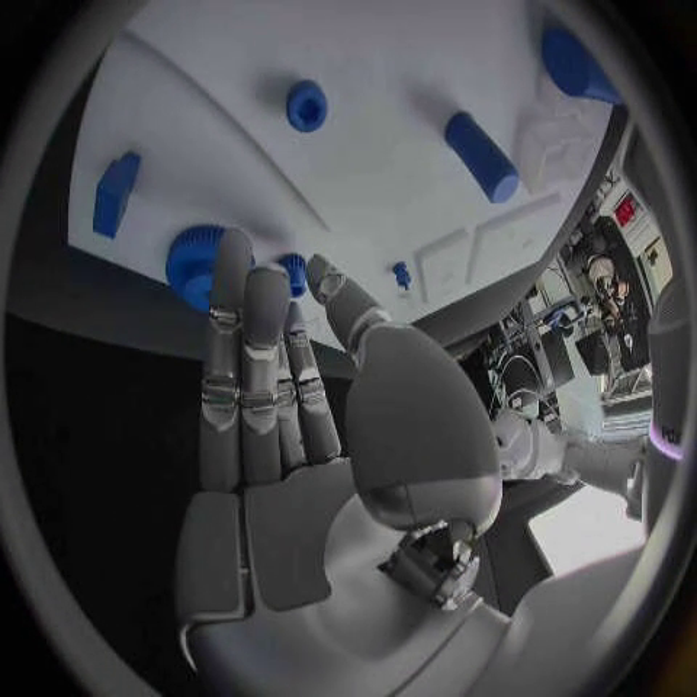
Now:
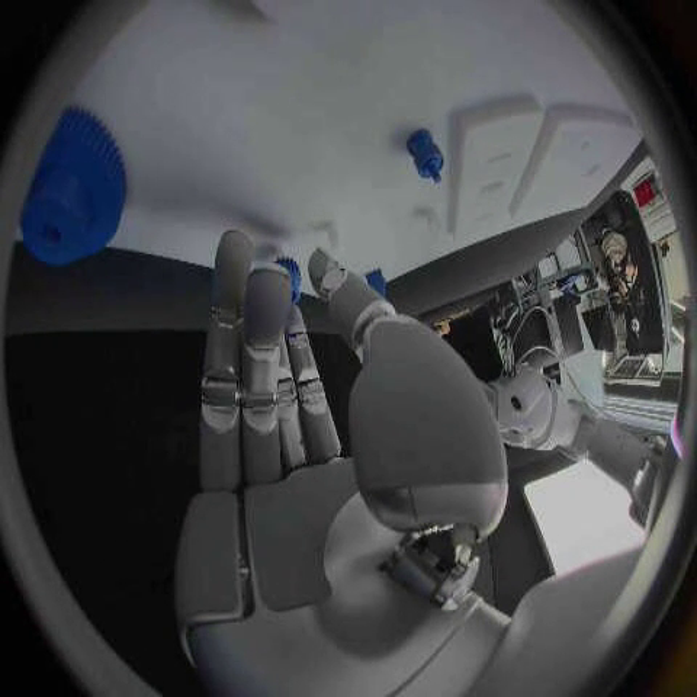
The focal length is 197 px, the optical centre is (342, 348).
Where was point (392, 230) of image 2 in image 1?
[385, 305]
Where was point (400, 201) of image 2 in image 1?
[388, 291]
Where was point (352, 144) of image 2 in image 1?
[362, 270]
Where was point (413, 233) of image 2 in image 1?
[398, 306]
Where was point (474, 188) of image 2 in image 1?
[434, 278]
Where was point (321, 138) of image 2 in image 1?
[348, 269]
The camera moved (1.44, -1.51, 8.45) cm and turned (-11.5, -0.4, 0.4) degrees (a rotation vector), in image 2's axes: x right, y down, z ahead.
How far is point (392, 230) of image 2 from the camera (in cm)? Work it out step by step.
Match in image 1: (385, 305)
Lens distortion: too large to triangulate
Depth by eye ≈ 14.3 cm
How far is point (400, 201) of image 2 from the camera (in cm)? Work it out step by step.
Match in image 1: (388, 291)
Lens distortion: too large to triangulate
Depth by eye ≈ 11.2 cm
